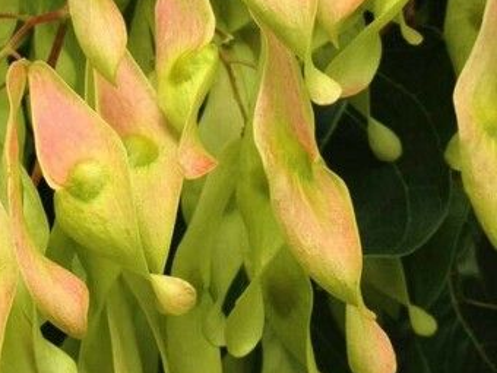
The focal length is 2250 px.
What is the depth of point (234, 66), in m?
0.36
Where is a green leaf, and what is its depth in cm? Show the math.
Position in the image: (407, 179)
Edge pixels: (389, 255), (407, 50)
Span in the image = √((407 - 389)² + (255 - 50)²) = 206 px
True span ≈ 3.9 cm
Distance = focal length · true span / span in the image = 2250 · 3.9 / 206 = 42.6 cm
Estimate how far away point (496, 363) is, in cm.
48.0
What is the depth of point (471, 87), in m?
0.32
